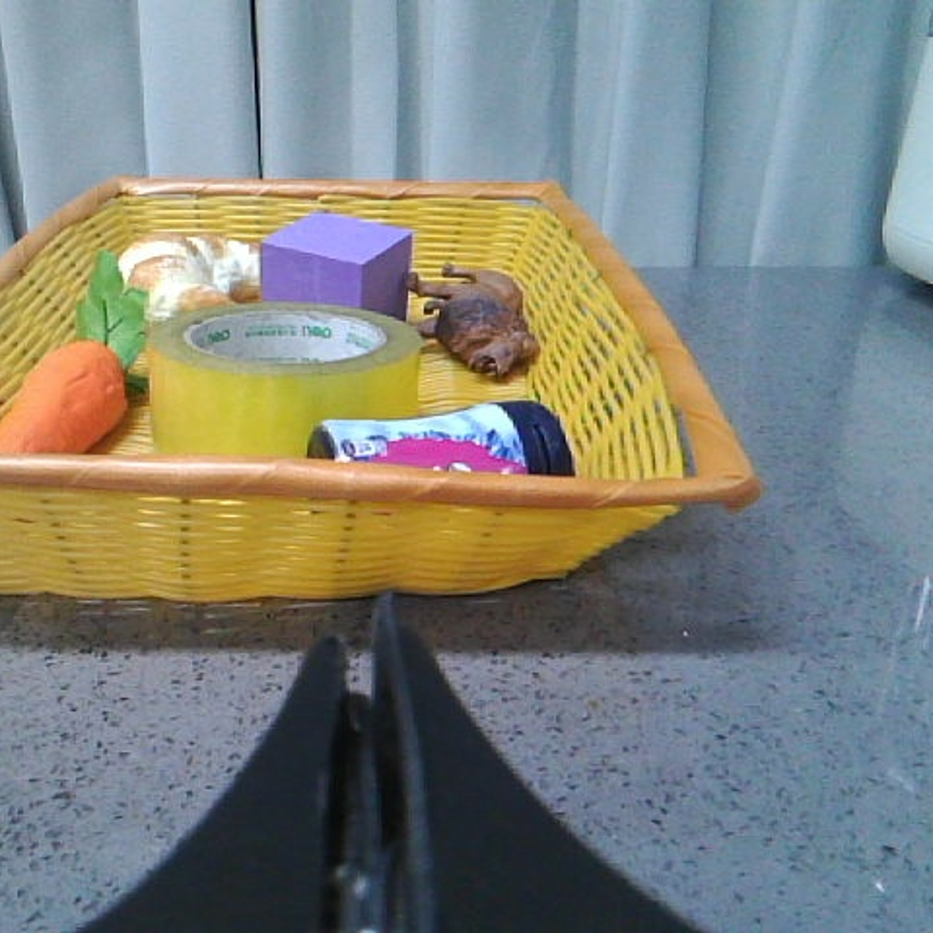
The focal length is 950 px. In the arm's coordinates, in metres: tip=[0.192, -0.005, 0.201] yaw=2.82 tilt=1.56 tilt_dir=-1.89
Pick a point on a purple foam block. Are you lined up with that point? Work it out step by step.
Purple foam block: pixel (335, 263)
Where the gripper would land if lowered vertically: below the picture
Gap right in the picture ≈ -0.013 m
Gap up in the picture ≈ 0.368 m
Picture right, in the arm's axes = (cos(yaw), sin(yaw)) = (cos(2.82), sin(2.82)) = (-0.949, 0.316)
Picture up, in the arm's axes = (-sin(yaw), cos(yaw)) = (-0.316, -0.949)
Move = gap right × picture right + gap up × picture up = -0.013 × (-0.949, 0.316) + 0.368 × (-0.316, -0.949) = (-0.104, -0.353) m
Target = tip + move = (0.192, -0.005) + (-0.104, -0.353) = (0.088, -0.358) m
Distance to move = √((-0.104)² + (-0.353)²) = 0.368 m
Lined up (within 0.02 m)? 0.368 ≥ 0.02, so no
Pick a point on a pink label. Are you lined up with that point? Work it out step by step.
Pink label: pixel (446, 449)
Where the gripper would land if lowered vertically: below the picture
Gap right in the picture ≈ 0.024 m
Gap up in the picture ≈ 0.178 m
Picture right, in the arm's axes = (cos(yaw), sin(yaw)) = (cos(2.82), sin(2.82)) = (-0.949, 0.316)
Picture up, in the arm's axes = (-sin(yaw), cos(yaw)) = (-0.316, -0.949)
Move = gap right × picture right + gap up × picture up = 0.024 × (-0.949, 0.316) + 0.178 × (-0.316, -0.949) = (-0.079, -0.161) m
Target = tip + move = (0.192, -0.005) + (-0.079, -0.161) = (0.113, -0.166) m
Distance to move = √((-0.079)² + (-0.161)²) = 0.179 m
Lined up (within 0.02 m)? 0.179 ≥ 0.02, so no
